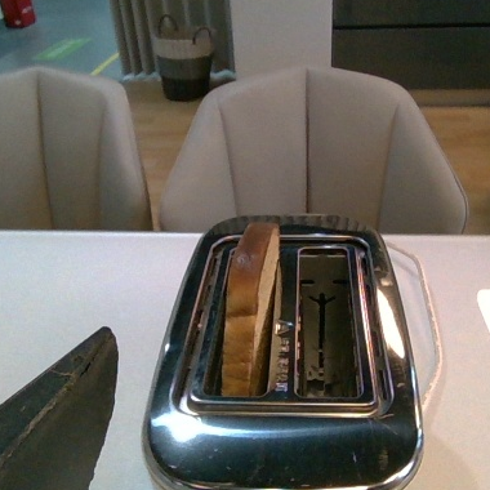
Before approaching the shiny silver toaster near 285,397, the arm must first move 8 mm to the left and 152 mm down.
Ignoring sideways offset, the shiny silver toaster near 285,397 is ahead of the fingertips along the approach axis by 125 mm.
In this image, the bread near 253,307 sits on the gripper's left.
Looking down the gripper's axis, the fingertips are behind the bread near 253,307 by 162 mm.
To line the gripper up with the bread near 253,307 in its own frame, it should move 27 mm to the left and 117 mm down.
